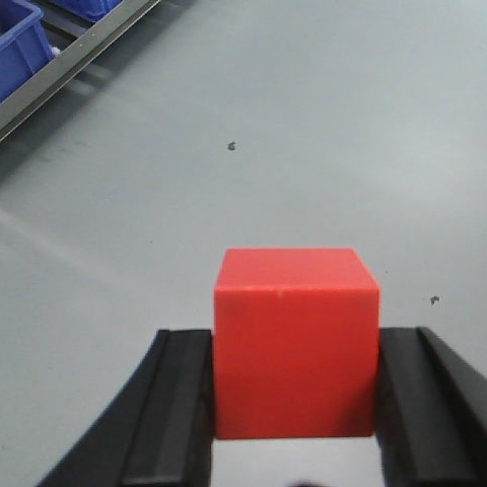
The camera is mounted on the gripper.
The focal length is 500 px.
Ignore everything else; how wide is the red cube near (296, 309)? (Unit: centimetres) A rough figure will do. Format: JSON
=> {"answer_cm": 3}
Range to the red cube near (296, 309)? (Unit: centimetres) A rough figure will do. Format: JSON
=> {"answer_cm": 10}
